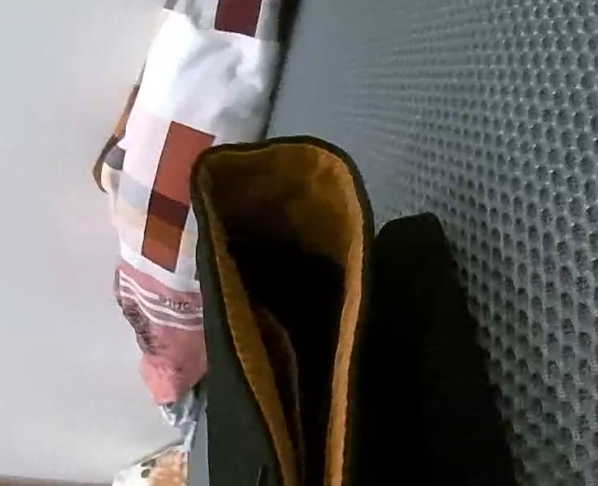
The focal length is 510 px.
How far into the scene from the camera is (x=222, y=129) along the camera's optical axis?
502mm

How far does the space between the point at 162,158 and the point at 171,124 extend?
1.54 inches

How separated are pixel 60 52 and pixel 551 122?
638mm

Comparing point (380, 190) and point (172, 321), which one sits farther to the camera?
point (172, 321)

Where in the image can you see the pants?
(280, 451)

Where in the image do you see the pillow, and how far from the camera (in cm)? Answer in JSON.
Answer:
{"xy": [215, 66], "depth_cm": 48.6}

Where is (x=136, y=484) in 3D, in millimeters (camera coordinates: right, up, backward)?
(-402, -570, -1082)

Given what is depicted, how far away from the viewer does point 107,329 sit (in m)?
0.90

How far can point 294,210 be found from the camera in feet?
0.46

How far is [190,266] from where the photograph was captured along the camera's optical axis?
22.67 inches

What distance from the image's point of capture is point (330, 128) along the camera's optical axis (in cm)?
31.5

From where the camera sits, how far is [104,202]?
73.7cm

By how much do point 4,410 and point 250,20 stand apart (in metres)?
1.02

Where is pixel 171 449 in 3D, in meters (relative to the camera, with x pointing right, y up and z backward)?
(-0.314, -0.489, -1.124)

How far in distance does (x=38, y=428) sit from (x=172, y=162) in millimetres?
895

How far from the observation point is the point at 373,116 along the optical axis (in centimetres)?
24.9

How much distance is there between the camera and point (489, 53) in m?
0.15

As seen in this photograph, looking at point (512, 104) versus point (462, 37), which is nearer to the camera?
point (512, 104)

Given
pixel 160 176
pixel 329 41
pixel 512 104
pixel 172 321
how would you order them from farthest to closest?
1. pixel 172 321
2. pixel 160 176
3. pixel 329 41
4. pixel 512 104
